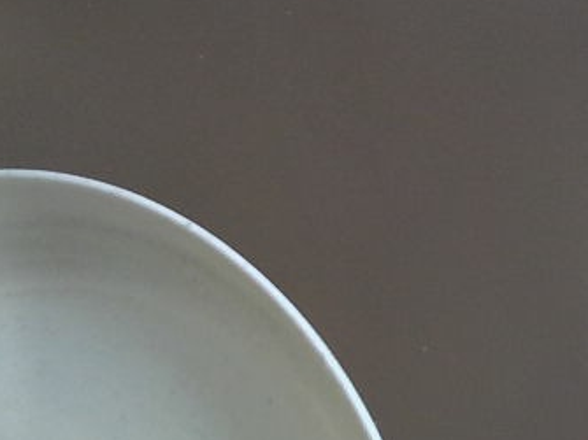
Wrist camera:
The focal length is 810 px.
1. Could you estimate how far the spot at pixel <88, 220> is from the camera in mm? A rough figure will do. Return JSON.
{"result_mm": 195}
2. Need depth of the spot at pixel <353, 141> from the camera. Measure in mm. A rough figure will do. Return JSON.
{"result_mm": 327}
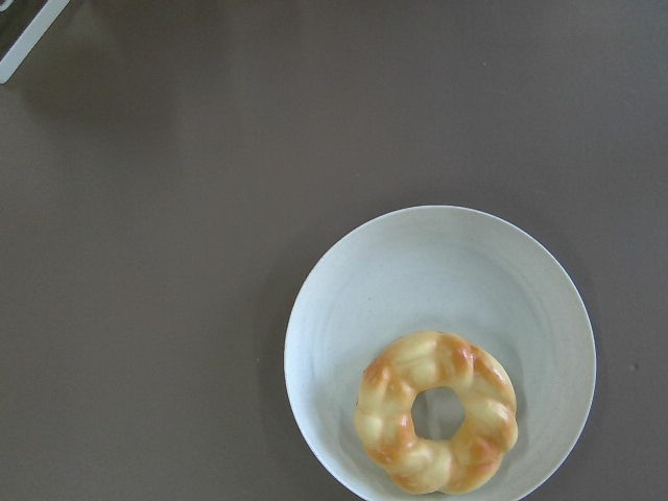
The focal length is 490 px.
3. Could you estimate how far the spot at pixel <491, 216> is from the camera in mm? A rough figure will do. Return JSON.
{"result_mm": 327}
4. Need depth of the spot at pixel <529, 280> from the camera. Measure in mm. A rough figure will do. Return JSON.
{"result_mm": 331}
